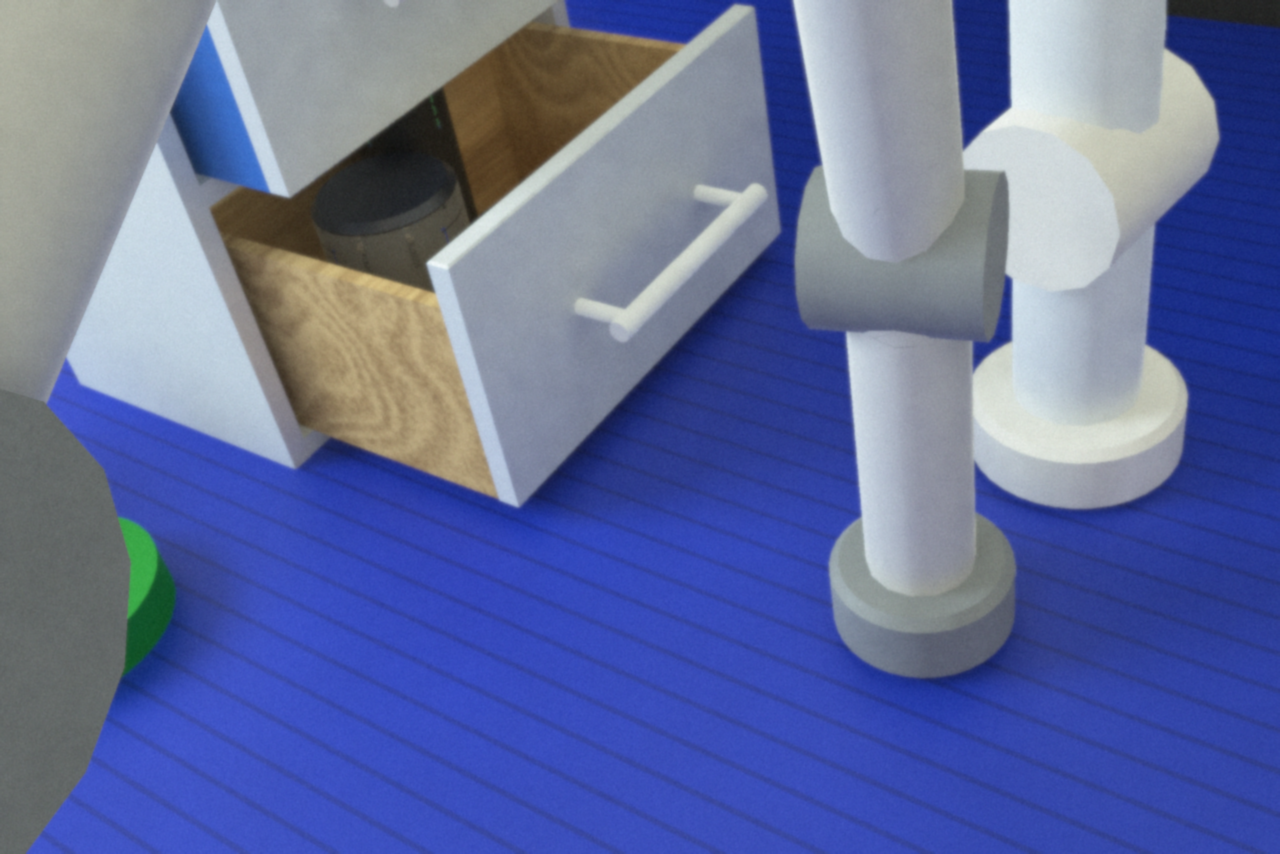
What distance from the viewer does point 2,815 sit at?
0.512ft

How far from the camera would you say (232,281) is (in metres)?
0.682

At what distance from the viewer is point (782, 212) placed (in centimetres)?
86.3

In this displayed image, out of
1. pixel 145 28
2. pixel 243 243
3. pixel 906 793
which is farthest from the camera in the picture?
pixel 243 243

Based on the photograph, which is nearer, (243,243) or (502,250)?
(502,250)

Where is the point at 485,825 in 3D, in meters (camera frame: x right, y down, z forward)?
(-0.060, 0.156, 0.561)

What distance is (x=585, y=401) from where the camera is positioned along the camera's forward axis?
702 mm

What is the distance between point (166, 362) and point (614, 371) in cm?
24.2

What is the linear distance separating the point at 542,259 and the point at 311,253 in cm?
19.3

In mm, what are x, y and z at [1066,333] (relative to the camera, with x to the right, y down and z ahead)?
(178, -39, 598)

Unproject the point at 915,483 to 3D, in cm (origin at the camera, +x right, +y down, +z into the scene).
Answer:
(10.2, 2.1, 53.0)

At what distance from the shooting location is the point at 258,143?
24.19 inches

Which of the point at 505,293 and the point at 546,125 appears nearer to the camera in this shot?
the point at 505,293

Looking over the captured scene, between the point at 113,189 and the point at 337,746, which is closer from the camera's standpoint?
the point at 113,189

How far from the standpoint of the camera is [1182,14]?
99.0 cm

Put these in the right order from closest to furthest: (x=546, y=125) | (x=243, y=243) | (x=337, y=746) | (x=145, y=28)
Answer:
(x=145, y=28)
(x=337, y=746)
(x=243, y=243)
(x=546, y=125)

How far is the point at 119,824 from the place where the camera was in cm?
59.1

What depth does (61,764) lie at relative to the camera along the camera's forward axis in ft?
0.537

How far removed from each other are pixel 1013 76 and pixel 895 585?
20.3cm

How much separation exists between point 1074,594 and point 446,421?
29.1cm

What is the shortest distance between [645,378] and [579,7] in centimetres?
49.0

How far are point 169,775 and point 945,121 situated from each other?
0.416m

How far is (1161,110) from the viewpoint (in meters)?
0.549
